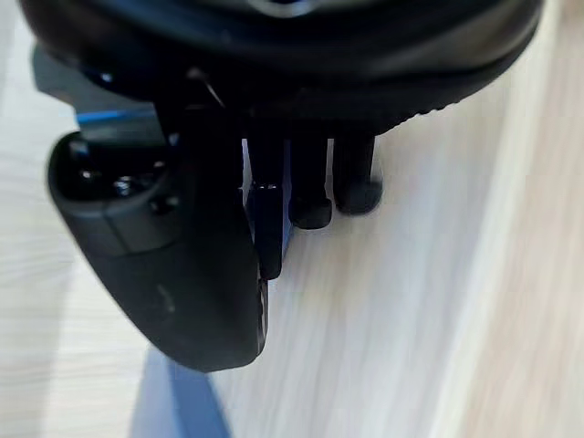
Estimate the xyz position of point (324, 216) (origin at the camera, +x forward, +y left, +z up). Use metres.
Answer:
(0.120, -0.012, 0.002)

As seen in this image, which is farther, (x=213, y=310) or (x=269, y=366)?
(x=269, y=366)

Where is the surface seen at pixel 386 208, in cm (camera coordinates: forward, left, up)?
(12.1, -4.0, 0.6)

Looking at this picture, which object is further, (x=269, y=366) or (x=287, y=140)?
(x=269, y=366)

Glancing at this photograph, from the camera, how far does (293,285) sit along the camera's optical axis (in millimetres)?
152

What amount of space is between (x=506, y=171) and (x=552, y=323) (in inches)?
2.05

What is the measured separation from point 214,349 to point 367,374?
8.6cm

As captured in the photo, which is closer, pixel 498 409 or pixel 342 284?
pixel 498 409

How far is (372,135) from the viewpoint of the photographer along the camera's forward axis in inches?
3.61

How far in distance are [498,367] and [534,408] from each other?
15mm

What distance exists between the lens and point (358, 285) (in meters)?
0.13

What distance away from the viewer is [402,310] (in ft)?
0.39

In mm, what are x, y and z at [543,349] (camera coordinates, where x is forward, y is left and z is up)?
(90, -81, -42)

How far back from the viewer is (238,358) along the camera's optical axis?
81 millimetres

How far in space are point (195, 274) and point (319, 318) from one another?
101 mm

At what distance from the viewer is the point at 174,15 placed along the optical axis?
0.04 metres

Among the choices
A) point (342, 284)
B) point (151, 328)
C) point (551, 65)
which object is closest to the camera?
point (151, 328)

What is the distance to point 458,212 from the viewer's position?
105 mm

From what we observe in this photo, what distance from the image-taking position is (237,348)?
78mm

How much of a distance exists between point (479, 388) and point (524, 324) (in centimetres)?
3.0

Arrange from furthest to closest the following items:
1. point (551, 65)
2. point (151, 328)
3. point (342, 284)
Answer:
point (342, 284) → point (551, 65) → point (151, 328)

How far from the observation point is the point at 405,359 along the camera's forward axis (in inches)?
4.66

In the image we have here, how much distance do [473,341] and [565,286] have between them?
0.04m
